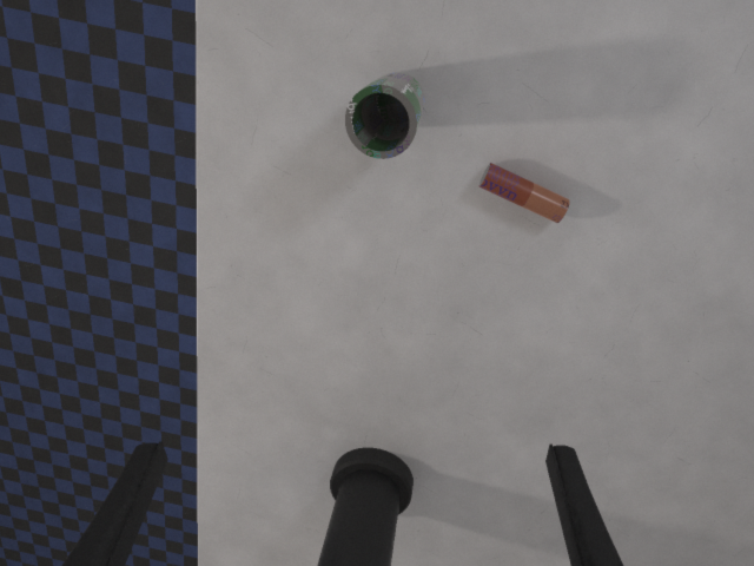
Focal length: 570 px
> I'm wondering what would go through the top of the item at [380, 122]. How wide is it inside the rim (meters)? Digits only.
0.04
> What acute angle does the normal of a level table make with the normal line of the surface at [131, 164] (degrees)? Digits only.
0
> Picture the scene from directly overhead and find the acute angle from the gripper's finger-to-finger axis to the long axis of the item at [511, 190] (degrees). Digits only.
23
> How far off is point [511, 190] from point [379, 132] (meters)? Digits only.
0.11
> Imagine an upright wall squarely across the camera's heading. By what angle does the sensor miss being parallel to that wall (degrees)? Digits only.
61
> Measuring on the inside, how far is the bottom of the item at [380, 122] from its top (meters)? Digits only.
0.08
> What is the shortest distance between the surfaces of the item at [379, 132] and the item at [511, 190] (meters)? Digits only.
0.06
